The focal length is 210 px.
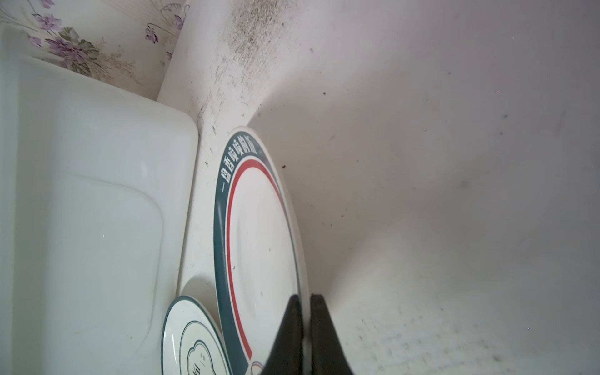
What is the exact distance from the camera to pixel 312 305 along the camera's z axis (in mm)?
79

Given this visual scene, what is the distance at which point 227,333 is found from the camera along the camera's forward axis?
0.625 ft

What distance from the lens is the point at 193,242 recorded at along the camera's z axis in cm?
27.1

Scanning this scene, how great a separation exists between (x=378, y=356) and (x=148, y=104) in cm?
28.6

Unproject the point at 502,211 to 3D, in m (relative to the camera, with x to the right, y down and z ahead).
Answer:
(0.086, 0.011, 0.091)

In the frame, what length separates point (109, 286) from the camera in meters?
0.22

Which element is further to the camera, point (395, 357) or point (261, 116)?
point (261, 116)

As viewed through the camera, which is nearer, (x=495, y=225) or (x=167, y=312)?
(x=495, y=225)

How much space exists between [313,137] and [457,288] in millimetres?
117

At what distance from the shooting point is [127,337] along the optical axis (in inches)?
9.86

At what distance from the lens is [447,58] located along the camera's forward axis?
0.346 ft

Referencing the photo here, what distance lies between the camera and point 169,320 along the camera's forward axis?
27.2cm

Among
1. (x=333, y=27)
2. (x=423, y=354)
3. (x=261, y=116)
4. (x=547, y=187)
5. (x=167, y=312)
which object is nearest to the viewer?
(x=547, y=187)

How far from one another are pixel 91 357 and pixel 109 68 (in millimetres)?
387

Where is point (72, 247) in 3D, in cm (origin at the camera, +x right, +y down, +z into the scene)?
(-20.7, 5.2, 18.8)

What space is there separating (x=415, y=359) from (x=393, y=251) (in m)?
0.05

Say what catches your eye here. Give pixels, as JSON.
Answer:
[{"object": "teal-rimmed plate", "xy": [259, 243]}]

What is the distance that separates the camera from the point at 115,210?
0.679 feet
